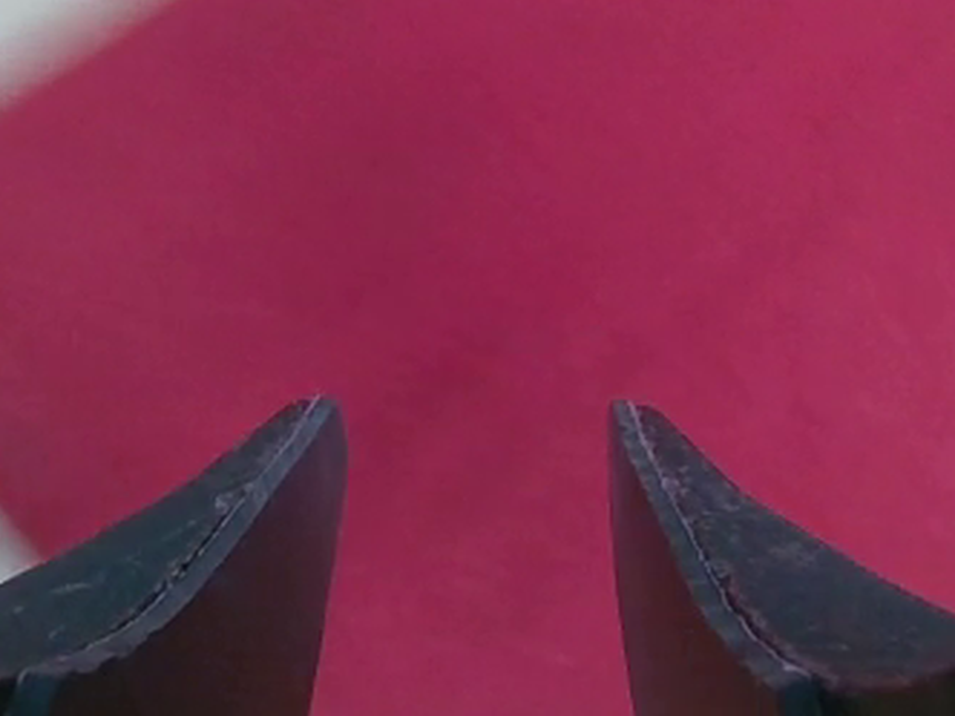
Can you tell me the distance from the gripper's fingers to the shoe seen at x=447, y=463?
I don't see the shoe anywhere in the frame.
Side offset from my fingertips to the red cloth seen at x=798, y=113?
right 74 millimetres
